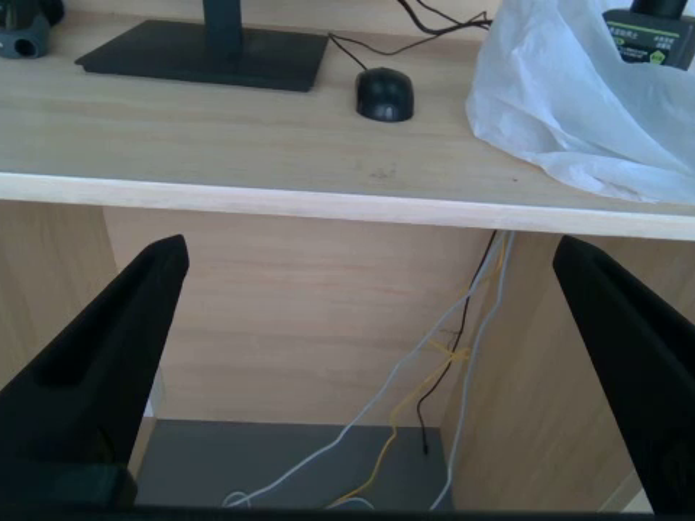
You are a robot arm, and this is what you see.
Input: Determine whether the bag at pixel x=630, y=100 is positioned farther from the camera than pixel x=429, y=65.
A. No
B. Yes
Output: A
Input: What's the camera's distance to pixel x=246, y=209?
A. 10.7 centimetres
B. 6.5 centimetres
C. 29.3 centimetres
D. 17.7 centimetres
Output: C
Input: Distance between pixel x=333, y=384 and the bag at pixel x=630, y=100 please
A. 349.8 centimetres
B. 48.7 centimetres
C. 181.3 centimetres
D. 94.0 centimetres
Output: D
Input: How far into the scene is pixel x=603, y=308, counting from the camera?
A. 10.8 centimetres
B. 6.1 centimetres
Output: A
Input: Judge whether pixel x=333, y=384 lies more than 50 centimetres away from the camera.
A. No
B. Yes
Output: B
